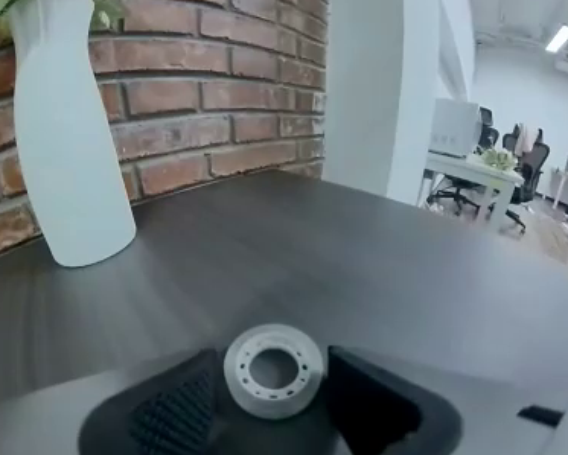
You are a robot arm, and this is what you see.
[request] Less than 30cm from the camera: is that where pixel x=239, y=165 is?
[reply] No.
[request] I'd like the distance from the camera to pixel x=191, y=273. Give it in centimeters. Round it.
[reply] 17cm.
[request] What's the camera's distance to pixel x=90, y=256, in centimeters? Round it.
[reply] 17cm.
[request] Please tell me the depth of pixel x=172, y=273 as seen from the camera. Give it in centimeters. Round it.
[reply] 17cm.
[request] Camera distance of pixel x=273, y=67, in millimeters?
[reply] 413mm.
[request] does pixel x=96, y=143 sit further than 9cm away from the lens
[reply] Yes.
